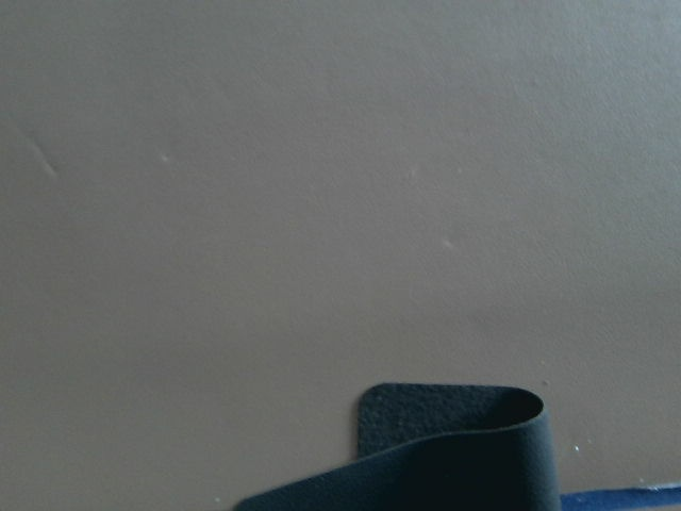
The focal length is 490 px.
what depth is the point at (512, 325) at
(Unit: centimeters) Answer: ~18.6 cm
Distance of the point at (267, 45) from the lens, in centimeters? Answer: ~17.9 cm
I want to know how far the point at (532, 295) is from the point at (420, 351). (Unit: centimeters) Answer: ~4.7 cm
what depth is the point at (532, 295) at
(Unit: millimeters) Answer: ~185 mm
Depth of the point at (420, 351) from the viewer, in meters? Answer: ~0.189 m
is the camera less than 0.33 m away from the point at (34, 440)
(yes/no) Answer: yes
